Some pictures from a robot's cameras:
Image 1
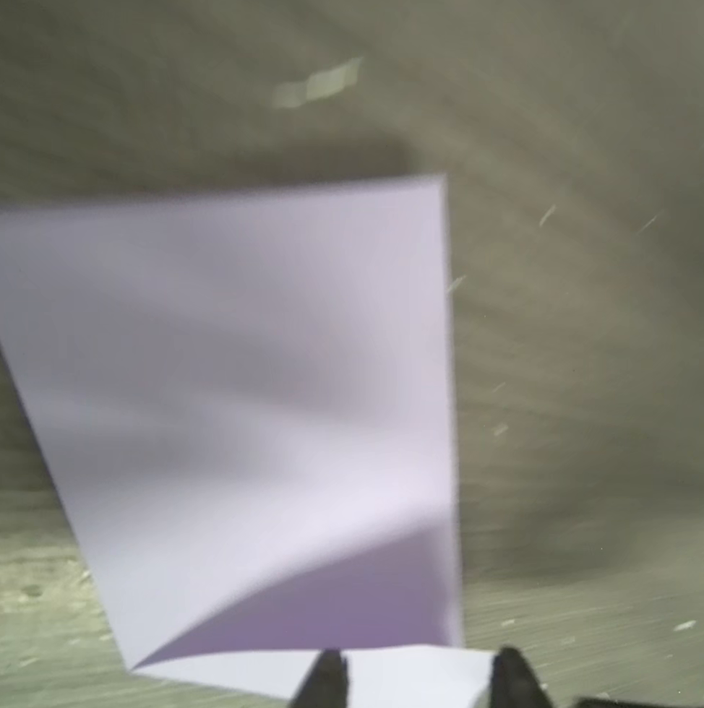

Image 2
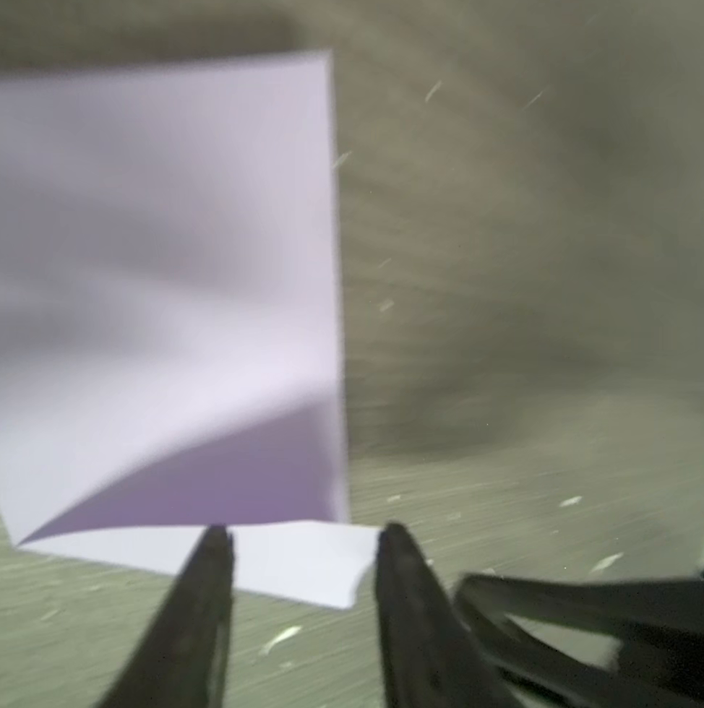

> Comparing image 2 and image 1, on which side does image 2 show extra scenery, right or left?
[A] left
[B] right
B
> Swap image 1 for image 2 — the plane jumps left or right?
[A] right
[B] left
B
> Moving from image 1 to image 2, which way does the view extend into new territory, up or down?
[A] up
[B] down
B
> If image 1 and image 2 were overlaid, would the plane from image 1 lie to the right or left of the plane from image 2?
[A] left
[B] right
B
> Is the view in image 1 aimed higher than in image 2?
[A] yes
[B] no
A
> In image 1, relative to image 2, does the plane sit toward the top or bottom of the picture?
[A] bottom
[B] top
A
